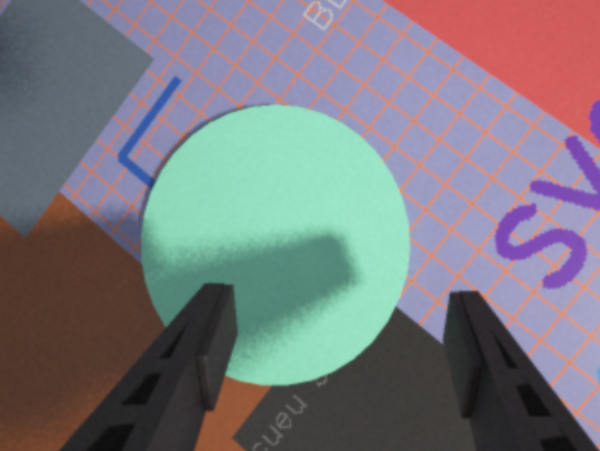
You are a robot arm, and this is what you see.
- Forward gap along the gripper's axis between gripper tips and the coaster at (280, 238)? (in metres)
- Estimated 0.046 metres.
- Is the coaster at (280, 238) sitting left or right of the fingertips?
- Confirmed: left.
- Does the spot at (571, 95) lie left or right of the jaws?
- I'm going with right.
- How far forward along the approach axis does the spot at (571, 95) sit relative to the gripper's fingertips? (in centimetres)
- 5.9 centimetres from the fingertips.
